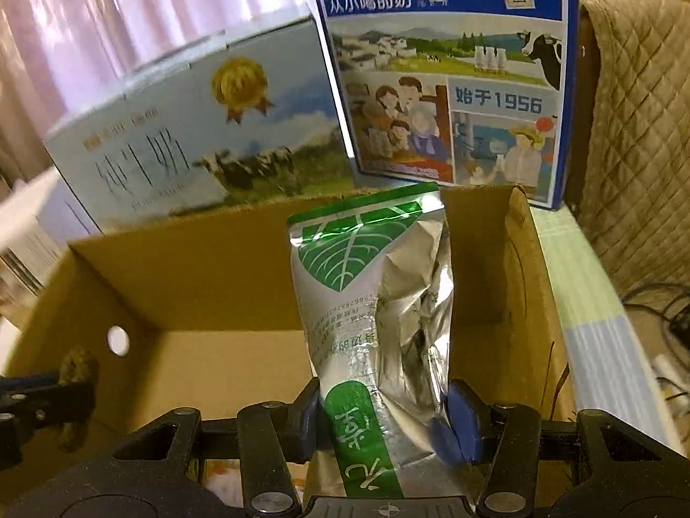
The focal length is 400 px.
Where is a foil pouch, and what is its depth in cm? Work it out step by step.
Position in the image: (369, 259)
Endpoints: (308, 350), (449, 342)
Apparent size = sqrt((449 - 308)^2 + (350 - 342)^2) = 141 px
True size ≈ 4.8 cm
Distance = focal length * true size / apparent size = 400 * 4.8 / 141 = 13.6 cm
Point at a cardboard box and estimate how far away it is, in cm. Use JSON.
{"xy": [204, 306], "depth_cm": 29.7}
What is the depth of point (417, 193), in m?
0.162
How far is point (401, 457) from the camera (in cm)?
11.3
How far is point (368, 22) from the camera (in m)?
0.285
